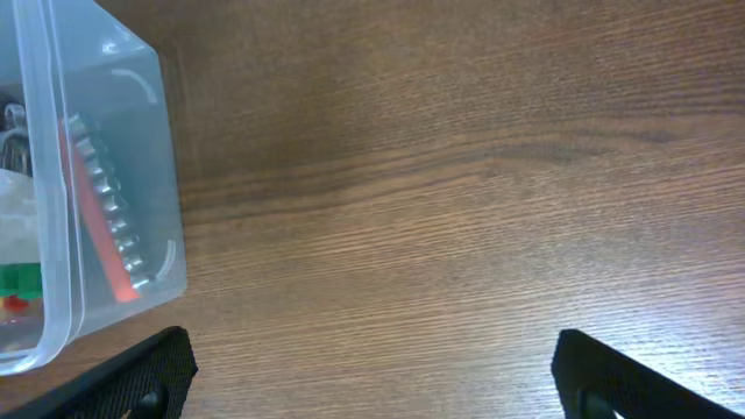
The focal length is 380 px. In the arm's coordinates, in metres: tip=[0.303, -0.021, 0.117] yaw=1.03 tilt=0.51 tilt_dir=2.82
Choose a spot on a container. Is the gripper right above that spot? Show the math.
Container: pixel (82, 80)
Spot straight below the gripper: (396, 282)
Gap right in the picture ~ -0.213 m
Gap up in the picture ~ 0.131 m
Picture right, in the arm's axes = (cos(yaw), sin(yaw)) = (cos(1.03), sin(1.03)) = (0.515, 0.857)
Picture up, in the arm's axes = (-sin(yaw), cos(yaw)) = (-0.857, 0.515)
Move = gap right * picture right + gap up * picture up = -0.213 * (0.515, 0.857) + 0.131 * (-0.857, 0.515) = (-0.222, -0.115) m
Target = tip + move = (0.303, -0.021) + (-0.222, -0.115) = (0.081, -0.136) m
Length of the move = sqrt((-0.222)**2 + (-0.115)**2) = 0.250 m
Lined up (within 0.02 m)? 0.250 >= 0.02, so no
